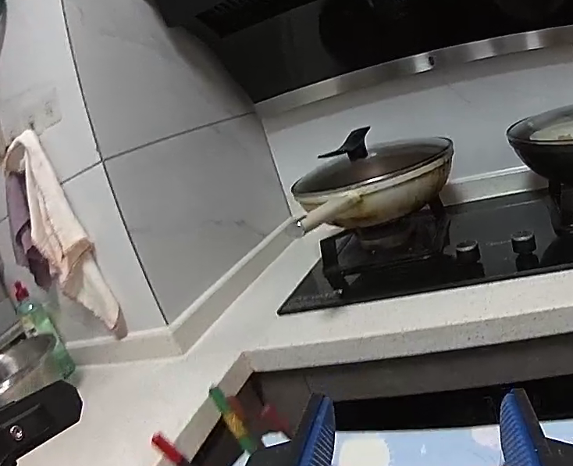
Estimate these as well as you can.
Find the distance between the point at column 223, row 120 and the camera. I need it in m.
About 1.106 meters from the camera.
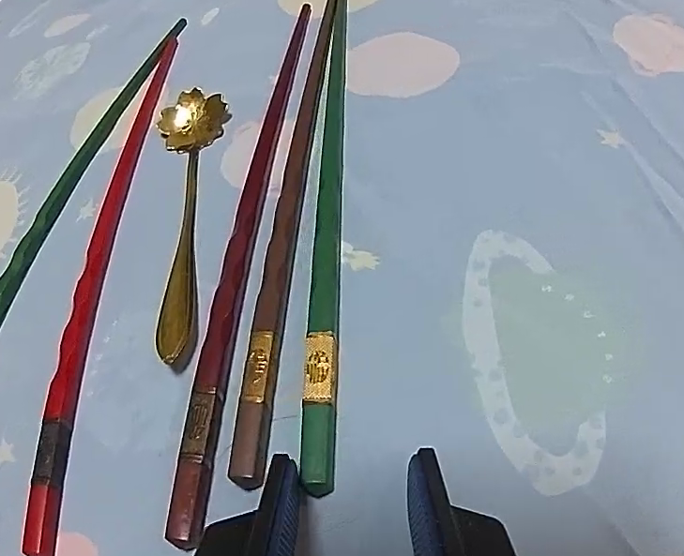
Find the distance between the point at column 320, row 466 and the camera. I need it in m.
About 0.126 meters from the camera.
